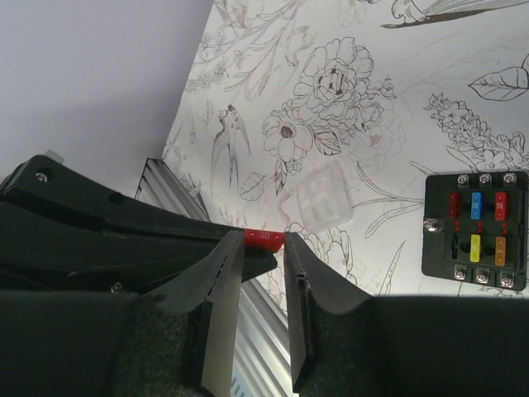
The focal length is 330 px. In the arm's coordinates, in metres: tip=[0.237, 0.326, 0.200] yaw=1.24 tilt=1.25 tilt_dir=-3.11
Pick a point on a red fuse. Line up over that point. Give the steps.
Red fuse: at (500, 214)
Where the gripper would land: (422, 253)
Gap right in the picture ≈ 0.064 m
Gap up in the picture ≈ 0.022 m
Picture right, in the arm's axes = (cos(yaw), sin(yaw)) = (cos(1.24), sin(1.24)) = (0.325, 0.946)
Picture up, in the arm's axes = (-sin(yaw), cos(yaw)) = (-0.946, 0.325)
Move = gap right × picture right + gap up × picture up = 0.064 × (0.325, 0.946) + 0.022 × (-0.946, 0.325) = (0.000, 0.068) m
Target = tip + move = (0.237, 0.326) + (0.000, 0.068) = (0.237, 0.394) m
Length of the move = √(0.000² + 0.068²) = 0.068 m
Lined up before the move (within 0.02 m)? 0.068 ≥ 0.02, so no
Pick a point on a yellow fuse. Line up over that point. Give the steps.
Yellow fuse: at (474, 239)
Where the gripper would land: (422, 253)
Gap right in the picture ≈ 0.046 m
Gap up in the picture ≈ 0.007 m
Picture right, in the arm's axes = (cos(yaw), sin(yaw)) = (cos(1.24), sin(1.24)) = (0.325, 0.946)
Picture up, in the arm's axes = (-sin(yaw), cos(yaw)) = (-0.946, 0.325)
Move = gap right × picture right + gap up × picture up = 0.046 × (0.325, 0.946) + 0.007 × (-0.946, 0.325) = (0.008, 0.046) m
Target = tip + move = (0.237, 0.326) + (0.008, 0.046) = (0.245, 0.372) m
Length of the move = √(0.008² + 0.046²) = 0.047 m
Lined up before the move (within 0.02 m)? 0.047 ≥ 0.02, so no
